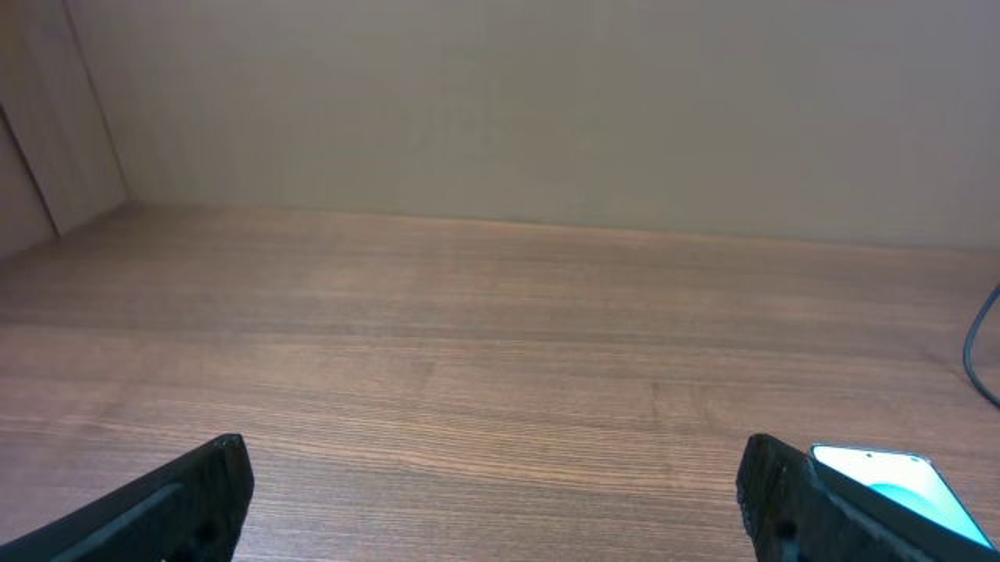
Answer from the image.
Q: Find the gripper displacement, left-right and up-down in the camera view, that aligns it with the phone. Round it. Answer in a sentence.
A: I'd say 0.24 metres right and 0.16 metres down.
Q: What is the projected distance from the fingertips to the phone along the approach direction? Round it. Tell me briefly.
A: About 0.15 metres, forward only.
